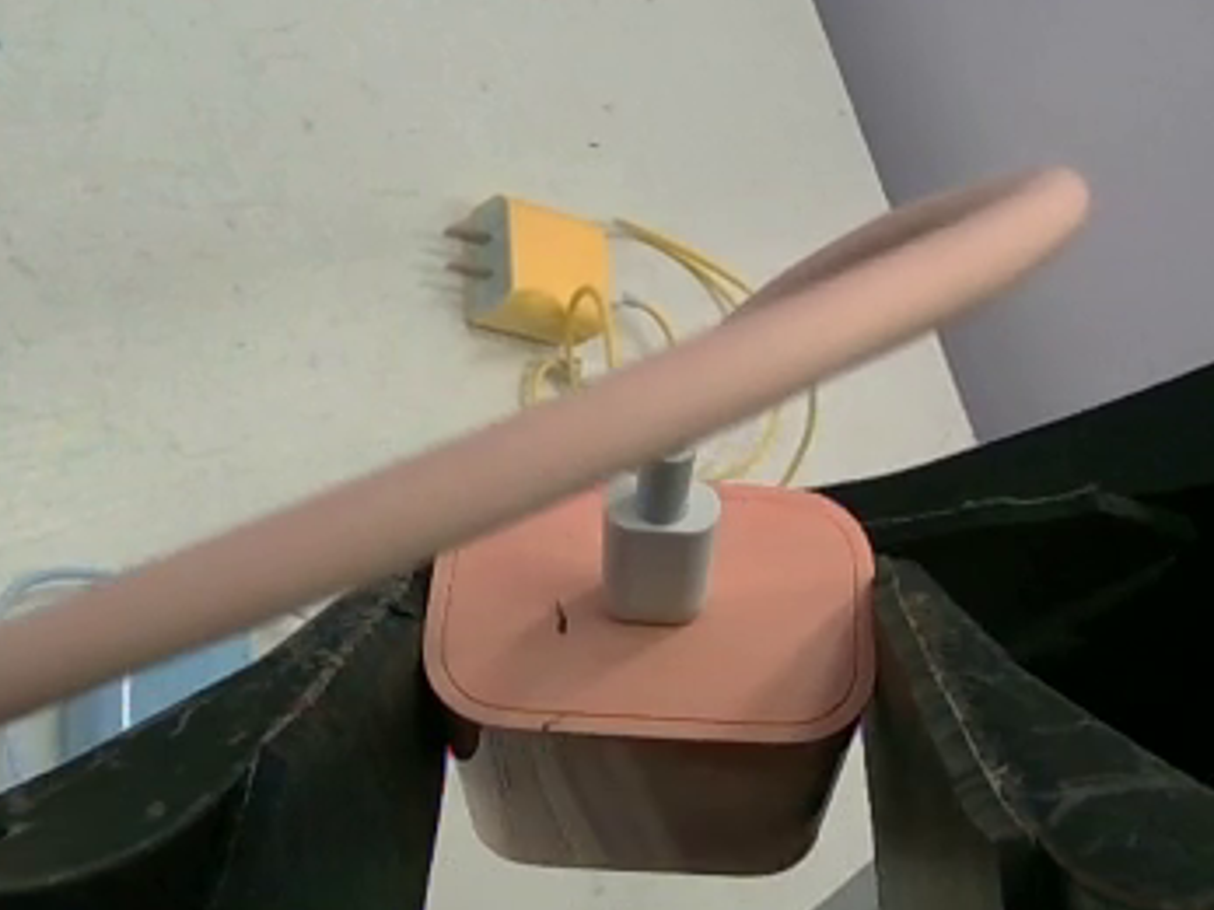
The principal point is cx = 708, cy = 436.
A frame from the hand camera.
From the gripper camera's point of view, where exactly is the yellow plug? Please answer with x, y, z in m using the axes x right, y forward, z up. (-0.057, 0.457, 0.060)
